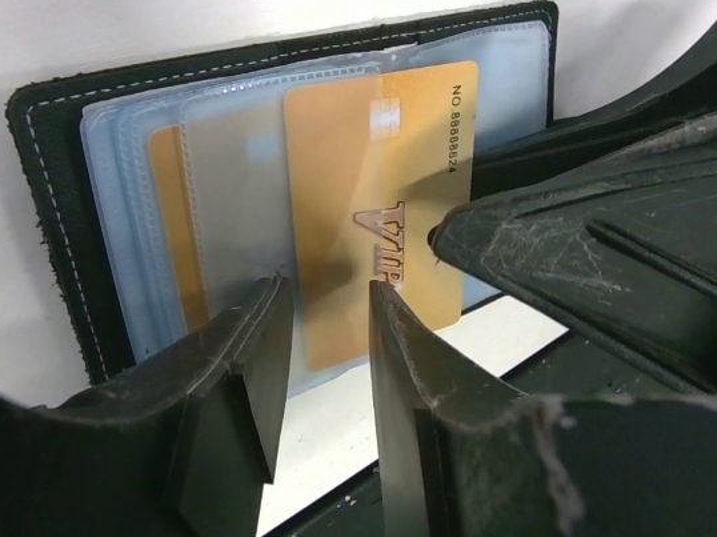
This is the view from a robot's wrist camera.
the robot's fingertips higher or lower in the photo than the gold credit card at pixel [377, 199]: Lower.
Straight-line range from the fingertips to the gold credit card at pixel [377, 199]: 2.8cm.
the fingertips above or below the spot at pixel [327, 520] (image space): Above.
